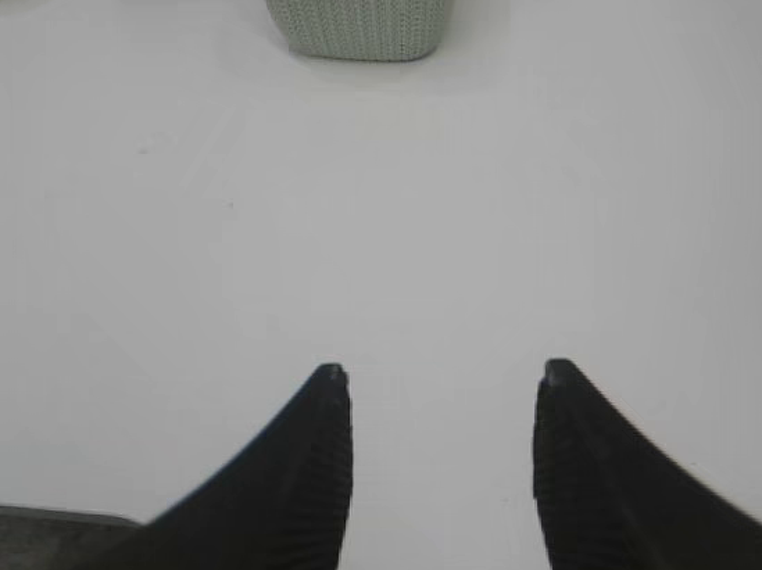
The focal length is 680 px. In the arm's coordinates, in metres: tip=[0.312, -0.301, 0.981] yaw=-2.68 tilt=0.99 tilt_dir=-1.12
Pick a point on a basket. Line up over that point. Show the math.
Basket: pixel (357, 13)
Going straight down, the gripper lands at: (424, 560)
Gap right in the image ≈ -0.048 m
Gap up in the image ≈ 0.351 m
Image right, in the arm's axes = (cos(yaw), sin(yaw)) = (cos(-2.68), sin(-2.68)) = (-0.895, -0.445)
Image up, in the arm's axes = (-sin(yaw), cos(yaw)) = (0.445, -0.895)
Move = gap right × image right + gap up × image up = -0.048 × (-0.895, -0.445) + 0.351 × (0.445, -0.895) = (0.199, -0.293) m
New position = tip + move = (0.312, -0.301) + (0.199, -0.293) = (0.511, -0.594) m
Distance to move = √(0.199² + (-0.293)²) = 0.354 m
Lined up before moving (within 0.02 m)? 0.354 ≥ 0.02, so no
